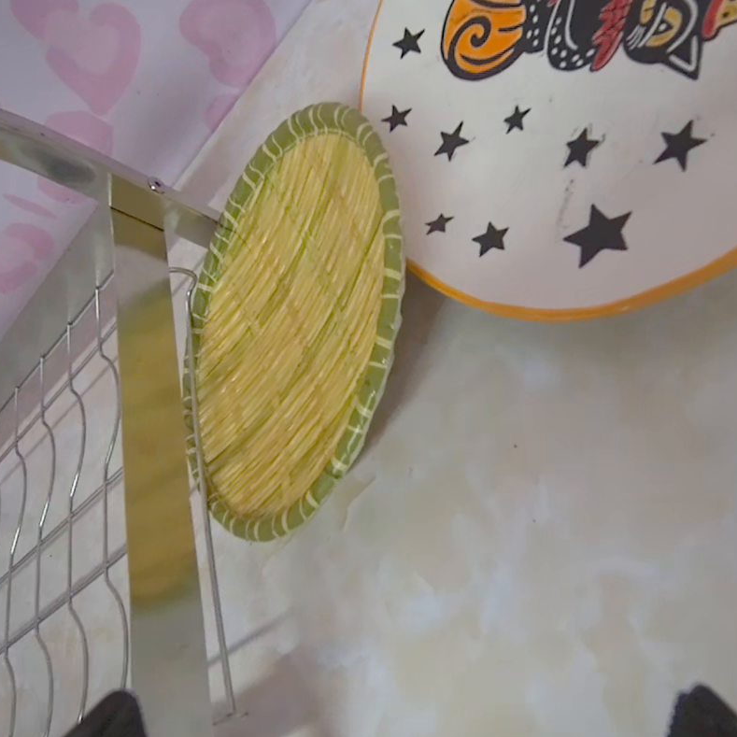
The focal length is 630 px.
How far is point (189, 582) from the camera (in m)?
0.244
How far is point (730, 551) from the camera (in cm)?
16.7
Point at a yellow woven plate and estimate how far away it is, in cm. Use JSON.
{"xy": [303, 275], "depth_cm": 29.3}
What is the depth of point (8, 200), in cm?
46.1
